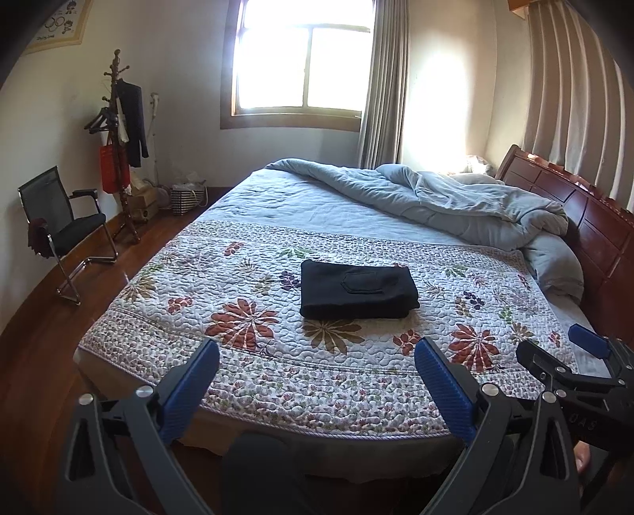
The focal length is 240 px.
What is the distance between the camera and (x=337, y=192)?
58.94 inches

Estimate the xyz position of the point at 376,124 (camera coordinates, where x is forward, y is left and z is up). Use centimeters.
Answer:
(181.2, -52.8, 127.1)

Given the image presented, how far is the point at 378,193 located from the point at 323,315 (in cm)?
95.7

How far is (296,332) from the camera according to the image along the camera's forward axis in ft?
1.88

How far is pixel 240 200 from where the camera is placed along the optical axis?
4.187 ft

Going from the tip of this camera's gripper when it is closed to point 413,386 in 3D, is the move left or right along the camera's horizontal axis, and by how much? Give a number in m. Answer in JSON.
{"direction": "right", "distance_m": 0.217}

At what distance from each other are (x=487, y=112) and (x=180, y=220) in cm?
336.6

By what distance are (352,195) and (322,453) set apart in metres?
1.33

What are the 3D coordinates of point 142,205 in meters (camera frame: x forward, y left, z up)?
(1.989, 1.814, 0.672)

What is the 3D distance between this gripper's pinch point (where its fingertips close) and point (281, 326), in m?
0.47

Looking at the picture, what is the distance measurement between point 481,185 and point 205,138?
2.54m

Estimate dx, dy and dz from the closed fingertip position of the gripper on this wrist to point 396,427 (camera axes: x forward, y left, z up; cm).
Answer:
(26.1, -15.9, -27.9)

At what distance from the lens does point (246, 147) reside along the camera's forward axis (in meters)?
2.19

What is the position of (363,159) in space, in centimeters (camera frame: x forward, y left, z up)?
(202.4, -42.5, 100.6)

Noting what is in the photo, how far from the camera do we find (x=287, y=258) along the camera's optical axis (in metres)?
0.85

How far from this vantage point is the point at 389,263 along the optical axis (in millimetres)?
870

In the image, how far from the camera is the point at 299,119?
6.641ft

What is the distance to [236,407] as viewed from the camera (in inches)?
15.74

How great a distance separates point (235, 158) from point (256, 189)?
117.8 centimetres

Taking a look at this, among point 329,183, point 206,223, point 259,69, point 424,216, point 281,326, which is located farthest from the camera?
point 259,69

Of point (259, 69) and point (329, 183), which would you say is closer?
point (329, 183)

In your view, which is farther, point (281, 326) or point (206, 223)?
point (206, 223)

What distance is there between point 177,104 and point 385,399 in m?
2.98

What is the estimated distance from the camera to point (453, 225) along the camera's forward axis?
1069 mm

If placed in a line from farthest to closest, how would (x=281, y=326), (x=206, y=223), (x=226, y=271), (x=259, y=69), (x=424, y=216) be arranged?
(x=259, y=69), (x=424, y=216), (x=206, y=223), (x=226, y=271), (x=281, y=326)

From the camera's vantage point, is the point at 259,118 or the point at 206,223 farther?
the point at 259,118

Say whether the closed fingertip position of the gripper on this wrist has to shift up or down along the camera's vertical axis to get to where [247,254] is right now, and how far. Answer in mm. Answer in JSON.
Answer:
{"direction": "up", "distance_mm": 90}
